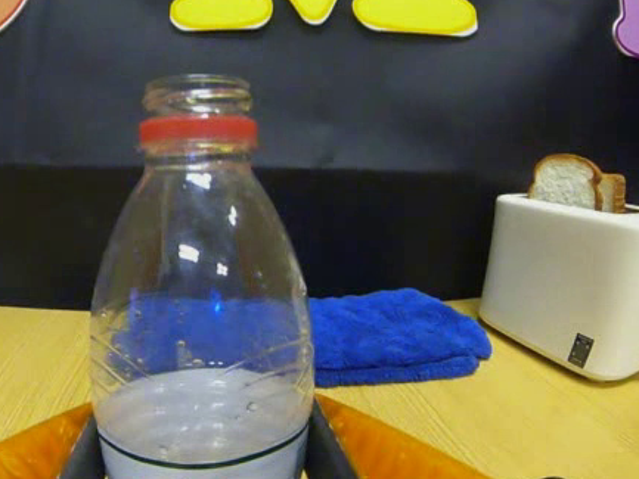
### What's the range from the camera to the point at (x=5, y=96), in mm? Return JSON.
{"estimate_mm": 388}

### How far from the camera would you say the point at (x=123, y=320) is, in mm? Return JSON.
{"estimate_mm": 95}

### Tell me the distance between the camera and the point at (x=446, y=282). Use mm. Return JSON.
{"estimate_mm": 531}

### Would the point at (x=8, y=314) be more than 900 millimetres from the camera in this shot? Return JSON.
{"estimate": false}

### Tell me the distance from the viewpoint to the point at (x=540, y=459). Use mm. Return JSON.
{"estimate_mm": 249}

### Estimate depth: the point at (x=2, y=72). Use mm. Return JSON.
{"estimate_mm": 383}

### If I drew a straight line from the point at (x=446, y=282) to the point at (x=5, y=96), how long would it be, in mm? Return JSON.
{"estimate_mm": 539}

